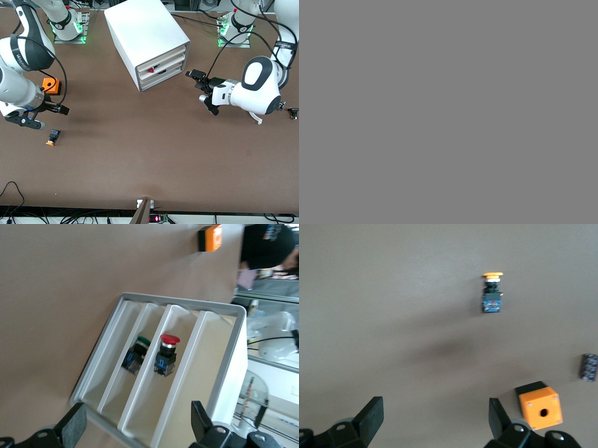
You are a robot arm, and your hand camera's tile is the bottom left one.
For alignment with the red-capped button at [166, 354], what lateral step should the arm take?
[A] right: 4.1 cm
[B] left: 4.1 cm

A

How much farther forward along the gripper's pointing direction is the red-capped button at [166, 354] than the fingertips?
[A] 5.0 cm
[B] 9.8 cm
[C] 19.0 cm
[D] 36.9 cm

C

To point my fingers straight at the red-capped button at [166, 354], up or down in my image?
[A] up
[B] down

A

